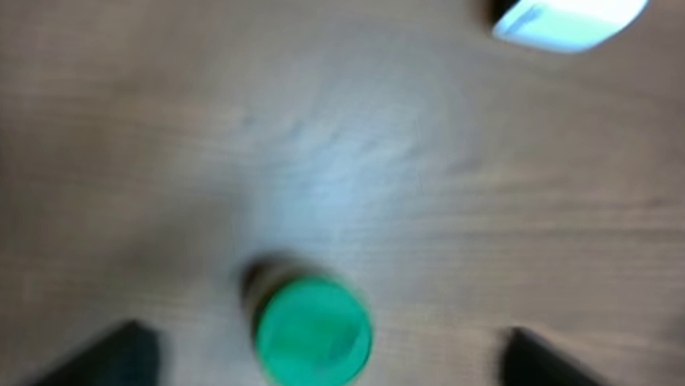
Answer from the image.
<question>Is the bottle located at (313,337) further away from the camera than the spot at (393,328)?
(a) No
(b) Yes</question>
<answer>a</answer>
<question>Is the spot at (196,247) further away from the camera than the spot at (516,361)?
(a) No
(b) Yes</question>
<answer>b</answer>
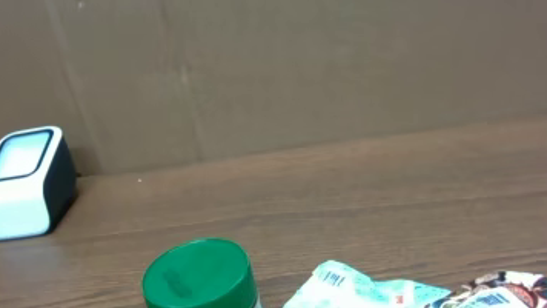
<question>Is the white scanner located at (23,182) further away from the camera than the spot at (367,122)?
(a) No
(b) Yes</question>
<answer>a</answer>
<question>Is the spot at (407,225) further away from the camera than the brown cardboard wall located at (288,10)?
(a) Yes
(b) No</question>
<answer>b</answer>
